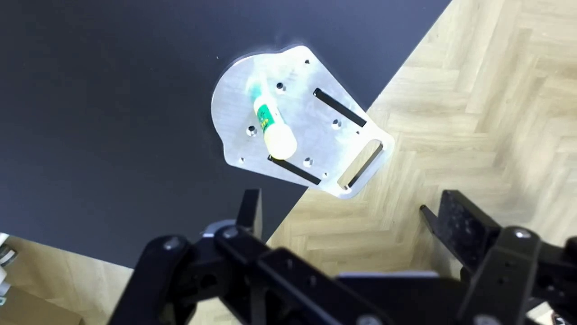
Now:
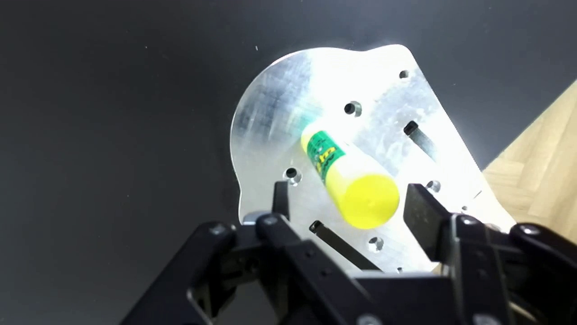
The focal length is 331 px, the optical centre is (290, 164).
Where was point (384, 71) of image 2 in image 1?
[295, 62]
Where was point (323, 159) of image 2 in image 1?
[263, 125]
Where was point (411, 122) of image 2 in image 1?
[316, 88]
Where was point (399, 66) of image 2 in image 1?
[303, 58]
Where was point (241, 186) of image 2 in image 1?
[223, 141]
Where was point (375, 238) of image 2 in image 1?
[308, 158]
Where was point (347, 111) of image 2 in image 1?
[278, 87]
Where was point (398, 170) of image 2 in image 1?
[314, 117]
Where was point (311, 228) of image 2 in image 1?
[269, 158]
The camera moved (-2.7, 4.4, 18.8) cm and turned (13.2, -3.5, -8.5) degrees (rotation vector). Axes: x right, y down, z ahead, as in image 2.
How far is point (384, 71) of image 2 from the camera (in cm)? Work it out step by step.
In image 1: (295, 62)
Lens distortion: small
Corrected for the turn = (295, 62) rotated by (-13.2, 3.5, 8.5) degrees = (324, 144)
Disparity in y = 144 − 71 = 73 px
Pixels from centre = 144 − 164 = -20 px
Depth = (focal length × move down − pixels from centre × move ahead) / disparity = (331 × 4.4 − (-20) × 18.8) / 73 = (1456.4 − (-376)) / 73 = 1832.4 / 73 = 25.1 cm
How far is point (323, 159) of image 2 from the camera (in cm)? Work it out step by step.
In image 1: (263, 125)
Lens distortion: small
Corrected for the turn = (263, 125) rotated by (-13.2, 3.5, 8.5) degrees = (284, 199)
Disparity in y = 199 − 159 = 40 px
Pixels from centre = 199 − 164 = 35 px
Depth = (focal length × move down − pixels from centre × move ahead) / disparity = (331 × 4.4 − 35 × 18.8) / 40 = (1456.4 − 658) / 40 = 798.4 / 40 = 20.0 cm
